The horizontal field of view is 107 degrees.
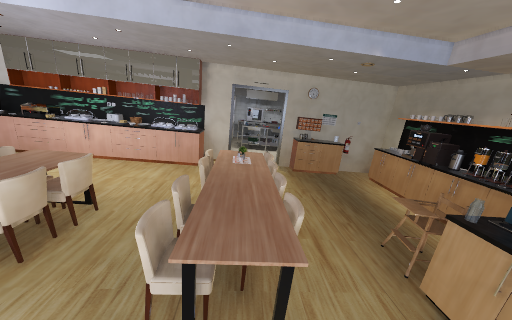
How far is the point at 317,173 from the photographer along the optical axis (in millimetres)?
5457

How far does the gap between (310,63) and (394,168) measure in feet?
10.188

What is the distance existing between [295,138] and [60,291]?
4937 millimetres

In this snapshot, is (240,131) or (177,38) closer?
(177,38)

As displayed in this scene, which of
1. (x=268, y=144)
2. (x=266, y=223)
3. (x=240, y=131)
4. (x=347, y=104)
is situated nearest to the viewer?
(x=266, y=223)

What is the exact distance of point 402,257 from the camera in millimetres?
2443

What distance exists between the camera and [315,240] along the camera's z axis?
2.589 m

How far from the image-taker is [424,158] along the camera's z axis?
152.86 inches

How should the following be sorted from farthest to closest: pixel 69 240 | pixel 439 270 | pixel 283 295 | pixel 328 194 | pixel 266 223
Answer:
pixel 328 194 > pixel 69 240 > pixel 439 270 > pixel 266 223 > pixel 283 295

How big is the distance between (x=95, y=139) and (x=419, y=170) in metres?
7.209

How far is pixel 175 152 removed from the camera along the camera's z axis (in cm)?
478.0

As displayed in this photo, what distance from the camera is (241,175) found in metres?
2.504

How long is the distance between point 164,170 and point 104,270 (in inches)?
111.82

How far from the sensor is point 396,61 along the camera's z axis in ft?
10.307

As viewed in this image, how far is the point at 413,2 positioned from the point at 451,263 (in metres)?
2.669

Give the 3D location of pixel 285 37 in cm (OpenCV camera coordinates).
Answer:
(43.2, -179.5, 280.1)

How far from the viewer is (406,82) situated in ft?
15.458

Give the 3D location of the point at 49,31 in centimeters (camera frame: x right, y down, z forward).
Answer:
(-386.6, -240.6, 357.8)

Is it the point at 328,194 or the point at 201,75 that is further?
the point at 201,75

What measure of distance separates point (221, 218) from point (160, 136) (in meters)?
3.871

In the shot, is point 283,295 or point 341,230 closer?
point 283,295

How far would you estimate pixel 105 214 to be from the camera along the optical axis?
2.661 m

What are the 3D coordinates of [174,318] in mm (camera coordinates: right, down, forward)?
(-639, 1242, 1498)
